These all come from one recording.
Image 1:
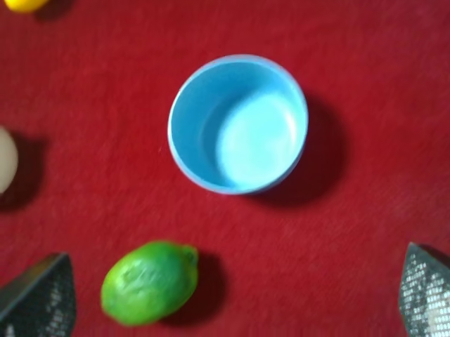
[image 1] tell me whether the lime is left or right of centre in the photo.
left
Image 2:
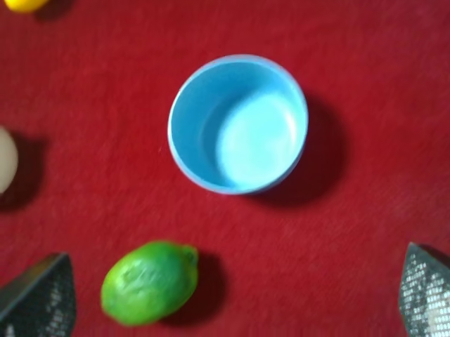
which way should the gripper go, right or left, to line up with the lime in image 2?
left
